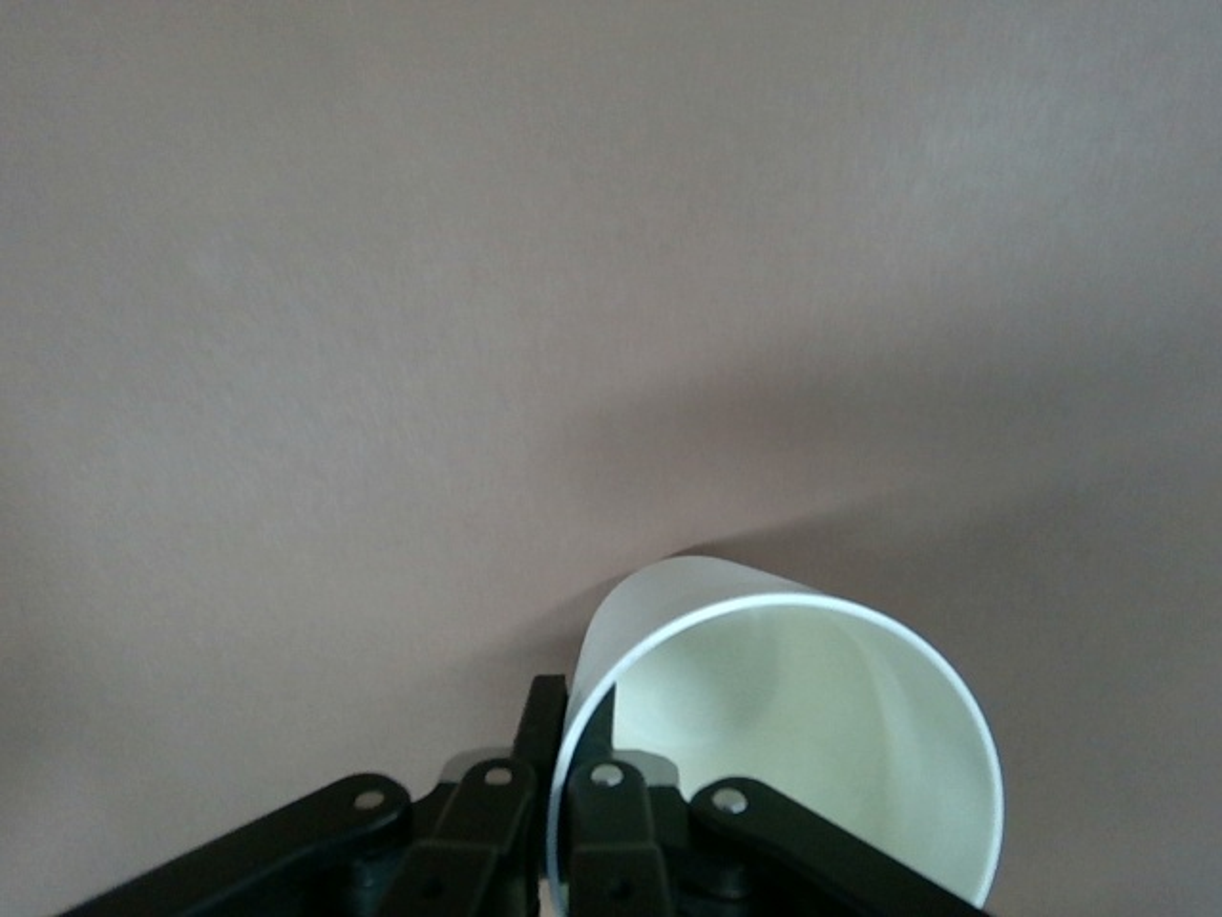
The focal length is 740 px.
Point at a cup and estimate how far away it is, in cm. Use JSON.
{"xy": [745, 673], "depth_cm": 20.3}
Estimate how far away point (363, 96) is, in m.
0.202
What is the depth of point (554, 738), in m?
0.135
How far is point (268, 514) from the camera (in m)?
0.212
